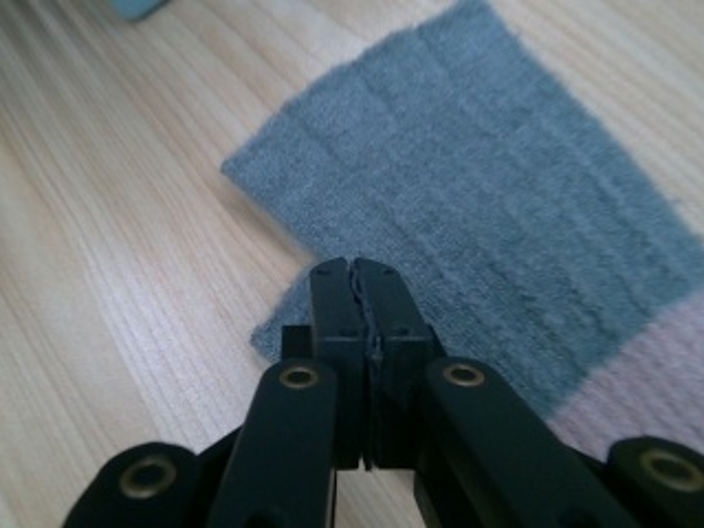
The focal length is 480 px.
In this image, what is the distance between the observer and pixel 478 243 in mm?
129

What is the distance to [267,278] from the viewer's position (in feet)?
0.44

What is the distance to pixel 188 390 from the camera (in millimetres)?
128

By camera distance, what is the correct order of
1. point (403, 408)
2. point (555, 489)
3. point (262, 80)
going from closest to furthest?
point (555, 489), point (403, 408), point (262, 80)

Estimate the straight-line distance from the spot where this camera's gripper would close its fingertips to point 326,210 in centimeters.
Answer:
2.7

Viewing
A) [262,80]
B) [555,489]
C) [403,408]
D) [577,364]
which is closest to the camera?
[555,489]

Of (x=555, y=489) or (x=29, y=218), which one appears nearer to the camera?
(x=555, y=489)

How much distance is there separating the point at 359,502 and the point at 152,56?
0.15 metres

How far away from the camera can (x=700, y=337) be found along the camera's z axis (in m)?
0.13

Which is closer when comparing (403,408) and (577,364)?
(403,408)

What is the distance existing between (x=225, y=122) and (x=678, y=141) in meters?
0.13

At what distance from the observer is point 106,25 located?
153mm

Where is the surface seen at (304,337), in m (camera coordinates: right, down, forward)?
(-0.009, 0.014, 0.089)

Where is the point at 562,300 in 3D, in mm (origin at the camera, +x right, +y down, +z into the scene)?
(53, 9, 127)

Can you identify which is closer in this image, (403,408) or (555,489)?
(555,489)

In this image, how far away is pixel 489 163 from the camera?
0.13 metres

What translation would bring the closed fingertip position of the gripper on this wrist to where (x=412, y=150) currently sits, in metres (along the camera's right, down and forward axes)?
(0.018, -0.037, 0.020)

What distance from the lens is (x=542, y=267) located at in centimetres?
12.8

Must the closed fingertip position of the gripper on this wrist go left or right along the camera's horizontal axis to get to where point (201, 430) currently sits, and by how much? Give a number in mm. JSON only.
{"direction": "left", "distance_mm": 39}

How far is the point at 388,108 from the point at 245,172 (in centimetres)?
4.3

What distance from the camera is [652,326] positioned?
0.13 metres

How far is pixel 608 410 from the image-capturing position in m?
0.13

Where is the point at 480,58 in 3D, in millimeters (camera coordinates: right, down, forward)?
(37, -59, 141)

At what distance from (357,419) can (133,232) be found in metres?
0.10

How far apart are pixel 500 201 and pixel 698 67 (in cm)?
7.3

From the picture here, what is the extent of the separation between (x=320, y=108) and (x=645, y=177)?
9.1 cm

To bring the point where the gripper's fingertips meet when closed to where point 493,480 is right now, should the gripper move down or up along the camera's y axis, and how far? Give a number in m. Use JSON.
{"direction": "down", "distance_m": 0.017}
